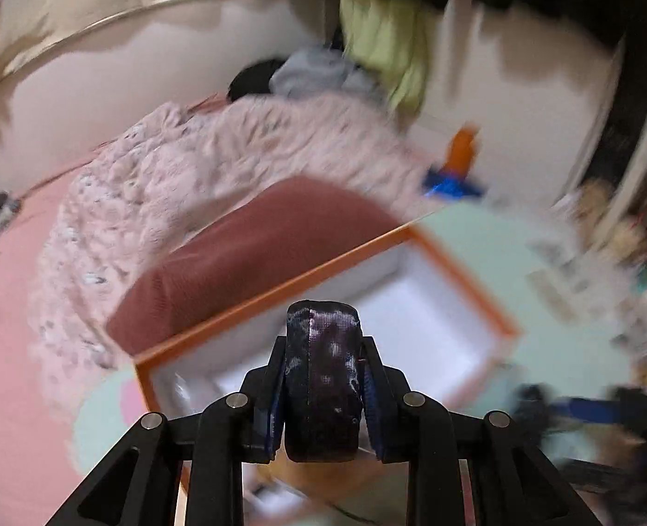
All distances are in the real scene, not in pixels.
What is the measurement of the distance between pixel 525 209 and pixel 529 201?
0.029 m

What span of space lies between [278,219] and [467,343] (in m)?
0.214

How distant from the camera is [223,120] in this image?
2.297 ft

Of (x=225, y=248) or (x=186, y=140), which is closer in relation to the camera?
(x=225, y=248)

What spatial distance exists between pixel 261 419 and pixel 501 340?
170 millimetres

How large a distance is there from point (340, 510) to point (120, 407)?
0.609ft

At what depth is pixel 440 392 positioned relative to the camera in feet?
0.611

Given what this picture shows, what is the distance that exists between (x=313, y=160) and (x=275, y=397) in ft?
2.184

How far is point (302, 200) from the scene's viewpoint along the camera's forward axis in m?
0.315

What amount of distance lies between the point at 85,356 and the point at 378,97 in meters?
1.062

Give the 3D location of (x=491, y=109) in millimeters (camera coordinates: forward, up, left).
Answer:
(597, 424, -453)

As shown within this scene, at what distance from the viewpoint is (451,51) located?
0.601 m

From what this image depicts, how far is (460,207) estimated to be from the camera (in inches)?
13.75

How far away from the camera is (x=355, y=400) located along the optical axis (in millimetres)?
82

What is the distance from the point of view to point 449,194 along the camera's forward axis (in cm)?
59.5

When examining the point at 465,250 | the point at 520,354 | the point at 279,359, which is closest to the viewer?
the point at 279,359

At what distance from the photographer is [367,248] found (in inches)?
7.62

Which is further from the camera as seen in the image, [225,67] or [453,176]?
[225,67]

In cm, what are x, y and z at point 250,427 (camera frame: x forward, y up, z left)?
(6.4, -4.3, 1.9)

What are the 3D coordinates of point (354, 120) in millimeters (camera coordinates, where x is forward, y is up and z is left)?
(822, 451, -98)

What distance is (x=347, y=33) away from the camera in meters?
0.740

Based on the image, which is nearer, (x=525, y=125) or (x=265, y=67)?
(x=525, y=125)

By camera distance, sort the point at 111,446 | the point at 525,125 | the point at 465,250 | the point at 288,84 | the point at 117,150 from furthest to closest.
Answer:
the point at 288,84
the point at 117,150
the point at 525,125
the point at 465,250
the point at 111,446
